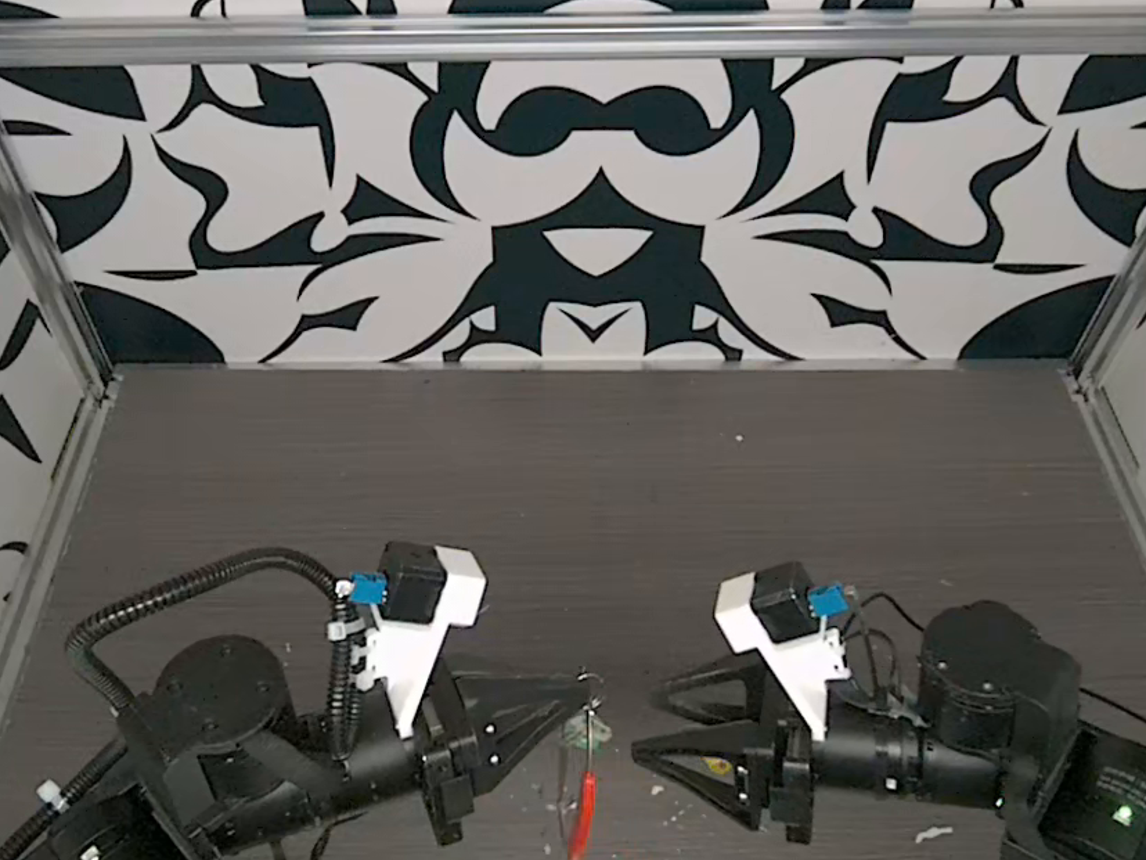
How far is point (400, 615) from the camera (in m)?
0.51
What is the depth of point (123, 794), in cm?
51.3
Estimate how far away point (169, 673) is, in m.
0.47
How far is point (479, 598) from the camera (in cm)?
51.4
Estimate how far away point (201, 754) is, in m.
0.45
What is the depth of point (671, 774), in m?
0.59
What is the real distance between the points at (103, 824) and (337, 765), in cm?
11.0
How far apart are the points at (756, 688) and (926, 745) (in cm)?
10.1
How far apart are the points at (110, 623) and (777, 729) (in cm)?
34.1
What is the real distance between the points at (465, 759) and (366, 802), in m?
0.06
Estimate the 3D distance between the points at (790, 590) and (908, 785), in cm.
12.9
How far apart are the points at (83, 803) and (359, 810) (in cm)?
13.2
